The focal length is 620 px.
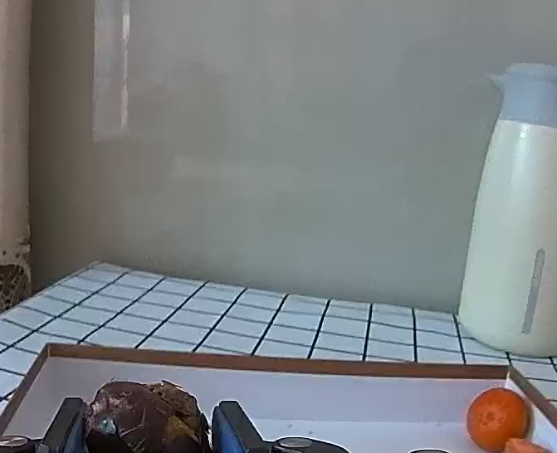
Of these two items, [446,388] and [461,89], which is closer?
[446,388]

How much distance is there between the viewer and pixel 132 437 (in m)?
0.129

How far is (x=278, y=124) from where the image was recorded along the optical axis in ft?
2.310

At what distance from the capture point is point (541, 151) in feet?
1.792

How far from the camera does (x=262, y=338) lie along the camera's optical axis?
566 millimetres

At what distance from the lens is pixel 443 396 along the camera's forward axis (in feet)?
1.374

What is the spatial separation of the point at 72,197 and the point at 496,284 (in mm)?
519

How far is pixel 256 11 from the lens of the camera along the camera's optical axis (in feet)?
2.255

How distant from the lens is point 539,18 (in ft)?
2.066

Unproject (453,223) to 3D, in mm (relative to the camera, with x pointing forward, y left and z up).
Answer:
(684, -199, 5)

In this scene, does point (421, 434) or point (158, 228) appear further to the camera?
point (158, 228)

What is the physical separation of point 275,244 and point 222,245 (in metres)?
0.065

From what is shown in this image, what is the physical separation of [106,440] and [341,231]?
0.593 m

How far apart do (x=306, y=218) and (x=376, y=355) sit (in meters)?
0.214

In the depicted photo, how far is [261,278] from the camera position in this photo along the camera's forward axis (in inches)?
28.97

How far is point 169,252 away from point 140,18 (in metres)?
0.290

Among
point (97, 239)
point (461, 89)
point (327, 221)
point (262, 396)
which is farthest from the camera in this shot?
point (97, 239)

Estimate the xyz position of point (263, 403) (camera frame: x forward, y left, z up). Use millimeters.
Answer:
(407, 8, -118)

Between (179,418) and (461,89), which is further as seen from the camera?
(461,89)

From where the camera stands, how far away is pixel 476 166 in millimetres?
670

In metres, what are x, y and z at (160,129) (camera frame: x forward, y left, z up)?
(0.731, 0.139, 0.118)

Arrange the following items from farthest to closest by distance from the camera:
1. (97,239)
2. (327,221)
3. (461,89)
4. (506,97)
(97,239)
(327,221)
(461,89)
(506,97)

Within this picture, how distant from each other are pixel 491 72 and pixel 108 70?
45.3 centimetres
